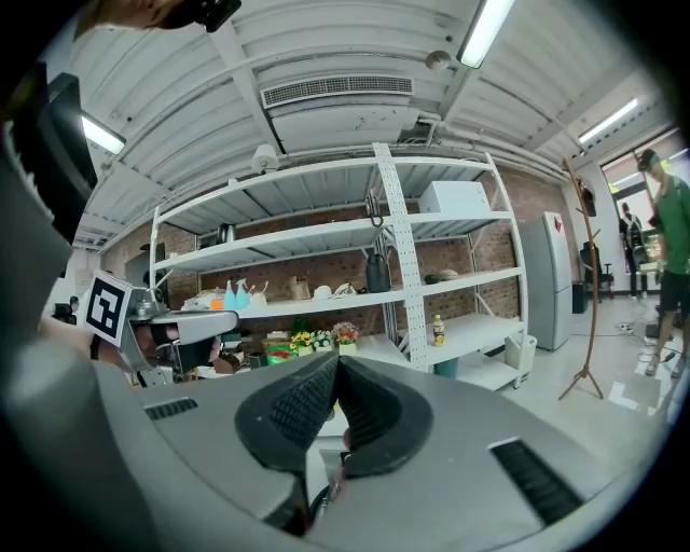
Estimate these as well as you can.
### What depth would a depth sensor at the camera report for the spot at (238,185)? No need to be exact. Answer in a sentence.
The image puts the spot at (238,185) at a depth of 0.9 m.

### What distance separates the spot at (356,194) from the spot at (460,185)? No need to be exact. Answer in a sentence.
The direct distance between the spot at (356,194) and the spot at (460,185) works out to 0.8 m.

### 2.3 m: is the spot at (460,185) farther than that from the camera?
no

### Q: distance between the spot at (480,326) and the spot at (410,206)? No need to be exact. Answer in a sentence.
The segment joining the spot at (480,326) and the spot at (410,206) has a length of 1.3 m.

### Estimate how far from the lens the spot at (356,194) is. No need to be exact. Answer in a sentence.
The spot at (356,194) lies at roughly 1.3 m from the camera.

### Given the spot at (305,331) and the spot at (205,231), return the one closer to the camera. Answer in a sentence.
Between the spot at (305,331) and the spot at (205,231), the lens is nearest to the spot at (305,331).

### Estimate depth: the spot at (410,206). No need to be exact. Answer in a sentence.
The spot at (410,206) has a depth from the camera of 1.5 m.

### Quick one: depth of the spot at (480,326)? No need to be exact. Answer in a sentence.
Along the camera's viewing axis, the spot at (480,326) is 1.1 m out.

